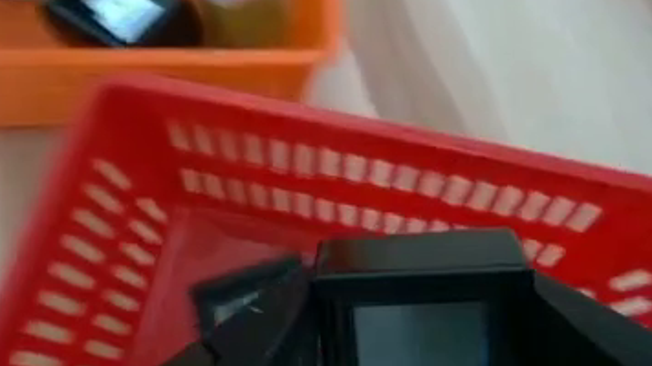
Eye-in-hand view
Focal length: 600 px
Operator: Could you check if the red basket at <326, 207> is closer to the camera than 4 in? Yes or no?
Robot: No.
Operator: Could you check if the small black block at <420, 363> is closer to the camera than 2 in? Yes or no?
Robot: No.
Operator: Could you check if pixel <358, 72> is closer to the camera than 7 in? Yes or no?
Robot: No.
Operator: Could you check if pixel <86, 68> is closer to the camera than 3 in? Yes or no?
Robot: No.
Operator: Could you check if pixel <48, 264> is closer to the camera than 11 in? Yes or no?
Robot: Yes.
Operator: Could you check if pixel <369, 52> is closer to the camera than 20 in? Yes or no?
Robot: Yes.
